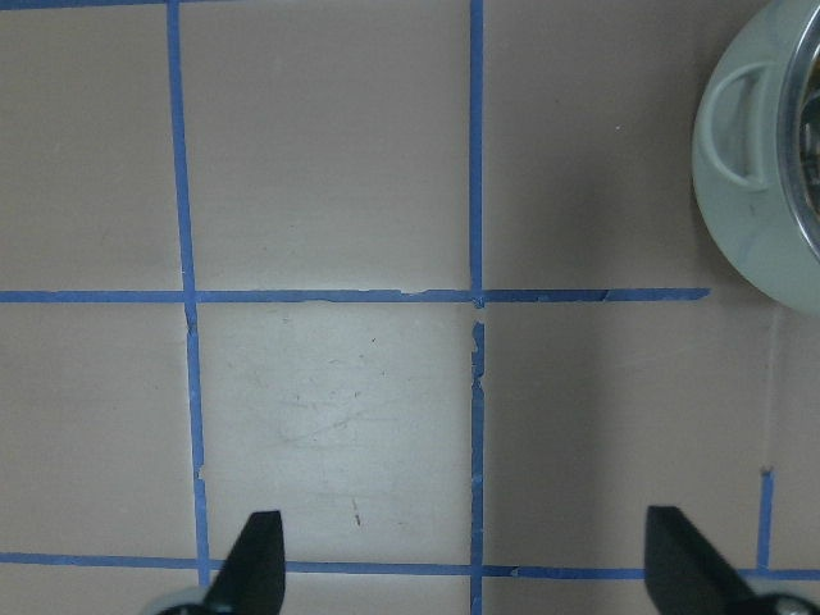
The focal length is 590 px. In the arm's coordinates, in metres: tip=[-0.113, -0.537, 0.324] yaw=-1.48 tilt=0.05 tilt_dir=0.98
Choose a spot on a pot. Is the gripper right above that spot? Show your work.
Pot: at (755, 165)
Spot straight below the gripper: (449, 348)
Gap right in the image: about 0.178 m
Gap up in the image: about 0.121 m
Image right, in the arm's axes = (cos(yaw), sin(yaw)) = (cos(-1.48), sin(-1.48)) = (0.091, -0.996)
Image up, in the arm's axes = (-sin(yaw), cos(yaw)) = (0.996, 0.091)
Move = gap right * image right + gap up * image up = 0.178 * (0.091, -0.996) + 0.121 * (0.996, 0.091) = (0.137, -0.166) m
Target = tip + move = (-0.113, -0.537) + (0.137, -0.166) = (0.024, -0.703) m
Distance to move = sqrt(0.137^2 + (-0.166)^2) = 0.215 m
Lined up (within 0.02 m)? 0.215 >= 0.02, so no
